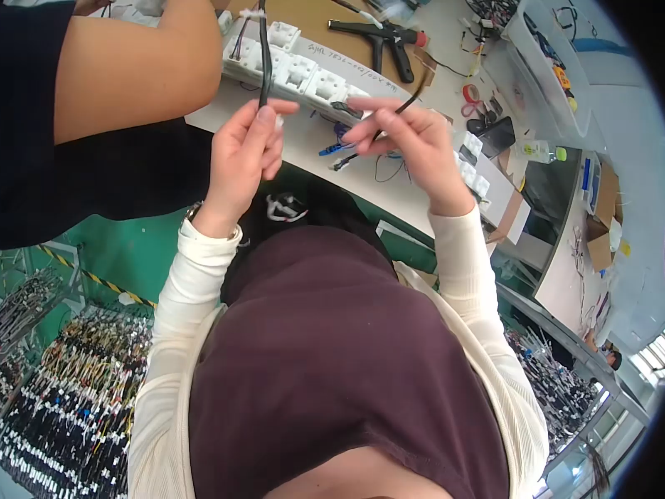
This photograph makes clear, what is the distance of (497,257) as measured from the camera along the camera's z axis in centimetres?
201.9

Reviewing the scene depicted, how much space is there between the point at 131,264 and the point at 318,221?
141.7 centimetres

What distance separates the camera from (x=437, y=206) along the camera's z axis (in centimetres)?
26.7

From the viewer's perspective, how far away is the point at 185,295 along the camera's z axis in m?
0.27

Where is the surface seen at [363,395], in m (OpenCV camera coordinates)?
(0.027, 0.110, 0.170)

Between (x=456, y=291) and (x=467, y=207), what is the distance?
0.14 meters

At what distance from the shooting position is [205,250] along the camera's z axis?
0.804ft

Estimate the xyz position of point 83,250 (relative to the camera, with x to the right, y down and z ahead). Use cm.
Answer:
(-173.5, -0.6, 115.6)

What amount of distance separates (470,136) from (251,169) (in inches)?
15.15

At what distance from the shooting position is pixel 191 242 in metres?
0.24

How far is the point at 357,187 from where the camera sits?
49.3 centimetres

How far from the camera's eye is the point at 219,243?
0.25 m

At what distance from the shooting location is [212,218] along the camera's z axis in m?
0.23

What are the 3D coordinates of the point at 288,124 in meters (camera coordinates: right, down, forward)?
(-0.073, -0.227, 0.420)

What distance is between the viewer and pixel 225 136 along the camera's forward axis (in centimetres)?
20.4
